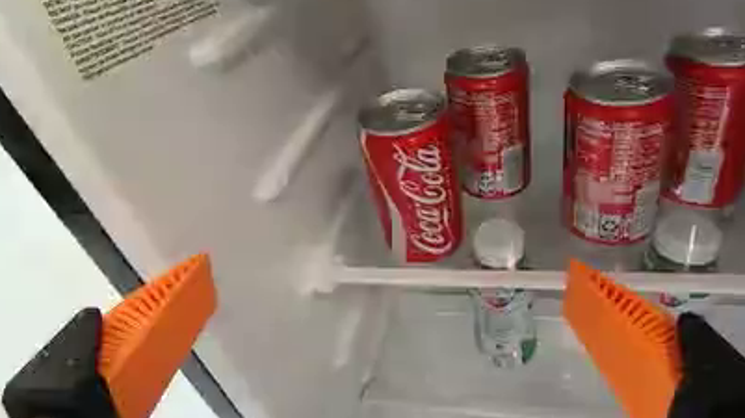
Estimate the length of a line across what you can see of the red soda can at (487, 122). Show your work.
Physical size ~ 10.7 cm
Edges: (486, 47), (489, 197)
Apparent size = sqrt((489 - 486)**2 + (197 - 47)**2) = 150 px
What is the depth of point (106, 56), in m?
0.166
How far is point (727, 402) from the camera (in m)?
0.100
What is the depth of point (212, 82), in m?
0.222
